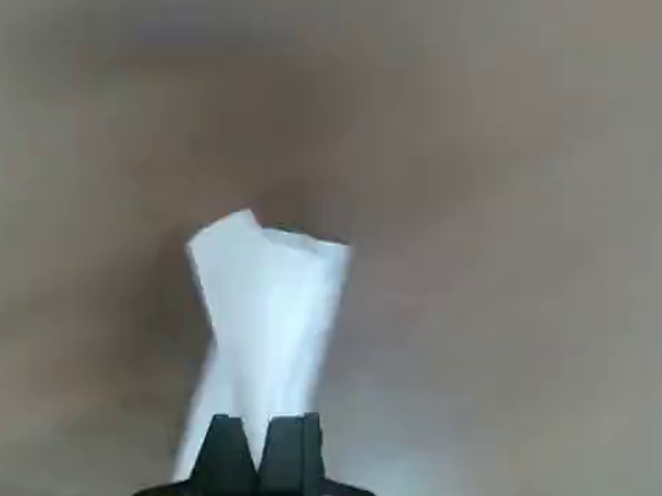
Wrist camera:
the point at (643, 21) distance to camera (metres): 0.164
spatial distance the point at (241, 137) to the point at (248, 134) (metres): 0.002
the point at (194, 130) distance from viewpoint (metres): 0.151
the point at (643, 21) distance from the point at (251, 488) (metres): 0.166
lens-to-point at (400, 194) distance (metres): 0.175
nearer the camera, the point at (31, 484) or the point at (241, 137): point at (241, 137)
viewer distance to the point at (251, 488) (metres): 0.107
